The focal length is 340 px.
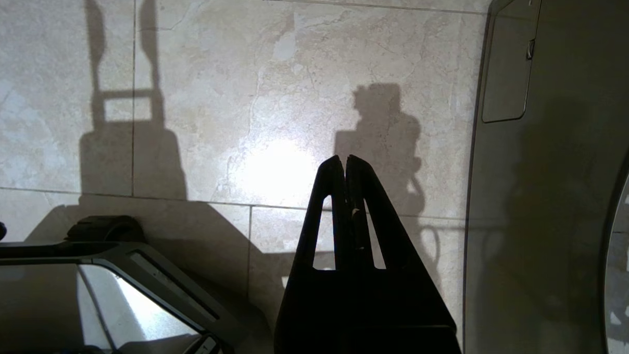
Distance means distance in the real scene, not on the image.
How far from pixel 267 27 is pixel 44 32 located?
353 millimetres

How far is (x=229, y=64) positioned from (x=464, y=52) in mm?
367

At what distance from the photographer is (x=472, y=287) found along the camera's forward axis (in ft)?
1.670

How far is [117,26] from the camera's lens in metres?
0.526

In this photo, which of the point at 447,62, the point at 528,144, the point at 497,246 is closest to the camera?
the point at 528,144

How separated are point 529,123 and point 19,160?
75.5cm

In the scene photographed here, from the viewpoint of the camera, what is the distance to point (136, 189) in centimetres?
55.4

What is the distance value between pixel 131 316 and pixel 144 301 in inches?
0.81

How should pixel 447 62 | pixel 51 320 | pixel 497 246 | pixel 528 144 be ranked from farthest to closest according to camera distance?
1. pixel 447 62
2. pixel 497 246
3. pixel 528 144
4. pixel 51 320

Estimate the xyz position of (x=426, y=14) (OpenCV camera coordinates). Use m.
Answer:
(0.173, -0.251, 0.516)

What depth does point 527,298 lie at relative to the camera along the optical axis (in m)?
0.368

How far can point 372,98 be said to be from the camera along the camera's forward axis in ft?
1.743

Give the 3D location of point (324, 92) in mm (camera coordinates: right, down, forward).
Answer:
(16, -134, 532)

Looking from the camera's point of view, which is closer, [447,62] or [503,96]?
[503,96]

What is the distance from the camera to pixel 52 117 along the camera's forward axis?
544 millimetres

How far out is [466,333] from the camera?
0.536 meters

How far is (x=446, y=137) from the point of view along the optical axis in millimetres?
536

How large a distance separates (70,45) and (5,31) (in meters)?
0.103

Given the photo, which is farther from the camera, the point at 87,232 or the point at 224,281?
the point at 224,281

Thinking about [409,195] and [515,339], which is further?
[409,195]

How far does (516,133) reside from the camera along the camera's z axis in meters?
0.409

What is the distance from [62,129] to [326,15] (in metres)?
0.463

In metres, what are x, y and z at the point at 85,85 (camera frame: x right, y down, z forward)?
(-0.368, -0.146, 0.537)
